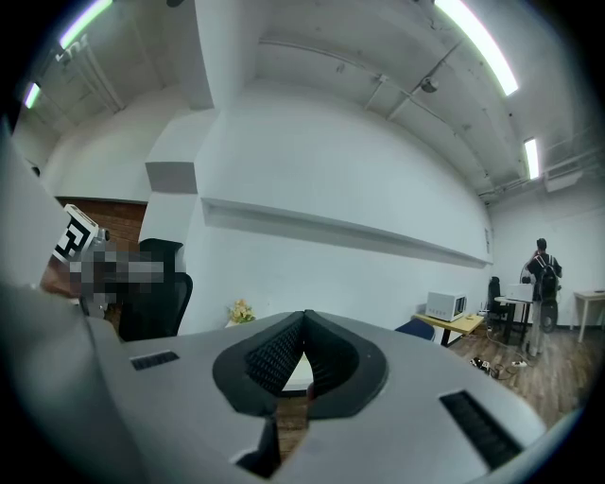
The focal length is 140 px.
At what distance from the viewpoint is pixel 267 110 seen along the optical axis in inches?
38.89

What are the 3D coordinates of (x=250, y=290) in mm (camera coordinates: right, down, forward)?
(-373, 338, 925)

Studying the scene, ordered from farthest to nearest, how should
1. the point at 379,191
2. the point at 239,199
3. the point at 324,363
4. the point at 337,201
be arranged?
the point at 379,191
the point at 337,201
the point at 239,199
the point at 324,363

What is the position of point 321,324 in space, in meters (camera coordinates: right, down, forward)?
(0.011, 0.054, 0.084)

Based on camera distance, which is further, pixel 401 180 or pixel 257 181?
pixel 401 180

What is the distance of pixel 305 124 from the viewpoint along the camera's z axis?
104.3 cm

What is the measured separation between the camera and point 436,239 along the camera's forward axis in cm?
121.2

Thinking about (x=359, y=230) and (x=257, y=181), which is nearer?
(x=257, y=181)

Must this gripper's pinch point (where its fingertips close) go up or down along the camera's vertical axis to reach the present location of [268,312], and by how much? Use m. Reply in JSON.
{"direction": "down", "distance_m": 0.444}

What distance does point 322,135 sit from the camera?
1060mm

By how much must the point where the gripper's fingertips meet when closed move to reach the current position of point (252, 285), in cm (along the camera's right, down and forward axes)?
(-34.6, 25.3, 82.8)

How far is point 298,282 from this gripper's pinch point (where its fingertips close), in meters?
0.930

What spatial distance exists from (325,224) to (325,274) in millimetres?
386

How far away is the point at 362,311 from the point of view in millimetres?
1082

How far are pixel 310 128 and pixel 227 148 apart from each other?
2.329 feet

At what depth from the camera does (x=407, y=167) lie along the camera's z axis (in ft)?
4.149

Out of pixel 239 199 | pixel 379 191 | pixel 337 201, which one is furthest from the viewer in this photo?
pixel 379 191

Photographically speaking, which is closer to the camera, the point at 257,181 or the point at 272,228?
the point at 257,181

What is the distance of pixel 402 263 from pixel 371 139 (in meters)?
1.284

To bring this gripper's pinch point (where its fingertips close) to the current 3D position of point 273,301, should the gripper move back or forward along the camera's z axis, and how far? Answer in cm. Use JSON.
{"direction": "forward", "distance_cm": 84.3}

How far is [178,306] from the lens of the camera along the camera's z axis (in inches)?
20.77

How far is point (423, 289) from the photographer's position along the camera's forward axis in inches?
50.24

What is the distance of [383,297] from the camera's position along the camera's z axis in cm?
114.5

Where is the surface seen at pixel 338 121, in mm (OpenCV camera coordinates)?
(340, -1177, 1139)

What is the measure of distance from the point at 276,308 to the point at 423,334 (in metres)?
1.024

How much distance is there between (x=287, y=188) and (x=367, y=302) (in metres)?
1.100

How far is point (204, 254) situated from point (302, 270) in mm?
714
